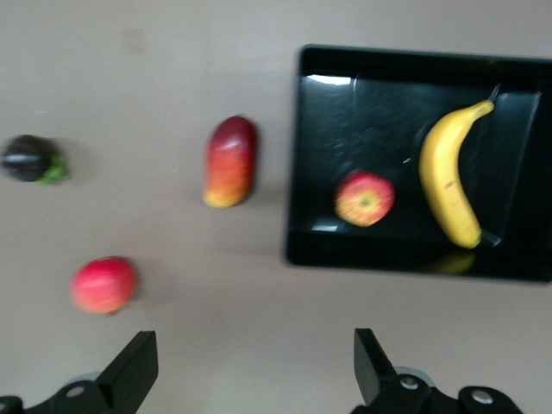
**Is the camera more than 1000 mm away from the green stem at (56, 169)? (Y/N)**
N

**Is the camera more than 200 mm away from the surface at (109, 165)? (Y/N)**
Y

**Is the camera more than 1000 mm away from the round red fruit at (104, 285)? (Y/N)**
N

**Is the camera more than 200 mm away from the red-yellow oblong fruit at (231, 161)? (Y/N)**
Y

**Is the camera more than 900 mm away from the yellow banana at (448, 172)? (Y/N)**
N

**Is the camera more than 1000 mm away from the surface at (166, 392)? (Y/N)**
N

